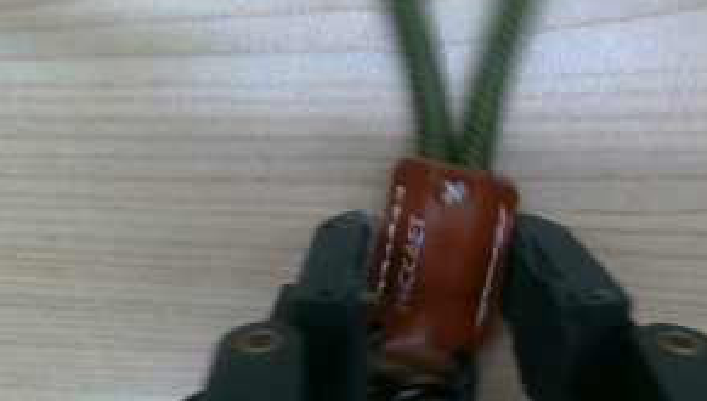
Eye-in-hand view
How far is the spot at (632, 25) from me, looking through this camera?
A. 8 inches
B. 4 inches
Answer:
B
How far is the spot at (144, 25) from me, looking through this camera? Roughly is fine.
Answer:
4 inches
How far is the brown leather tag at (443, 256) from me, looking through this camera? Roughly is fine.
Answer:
3 inches
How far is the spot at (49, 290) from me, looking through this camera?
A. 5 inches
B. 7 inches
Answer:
A
